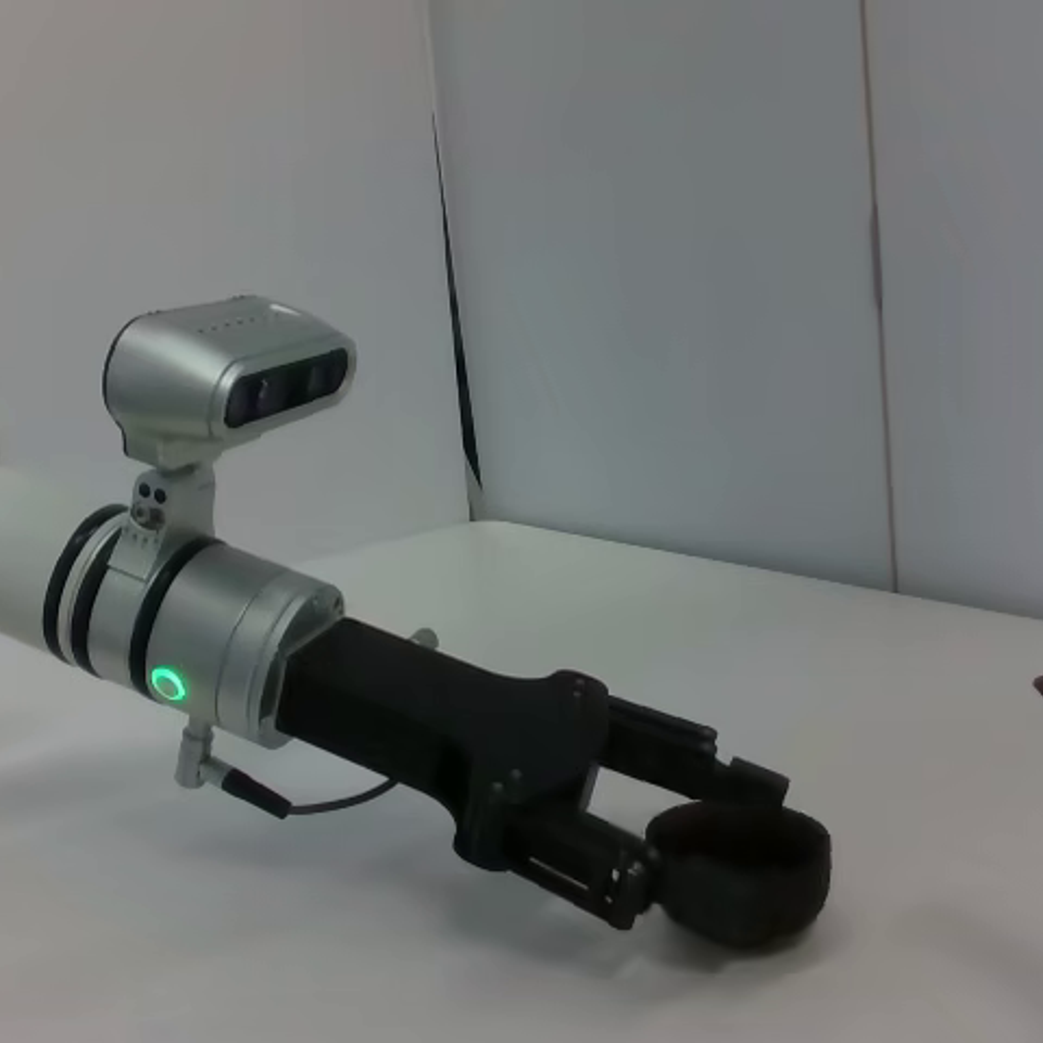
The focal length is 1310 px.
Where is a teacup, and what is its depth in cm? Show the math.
Location: (735, 874)
Edge pixels: (657, 876), (831, 876)
Span in pixels = 831 - 657 = 174 px
Real span: about 5.1 cm
Depth = focal length * real span / span in pixels = 1310 * 5.1 / 174 = 38.4 cm
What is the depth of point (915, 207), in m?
0.65
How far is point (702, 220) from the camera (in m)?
0.77
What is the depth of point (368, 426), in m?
0.98
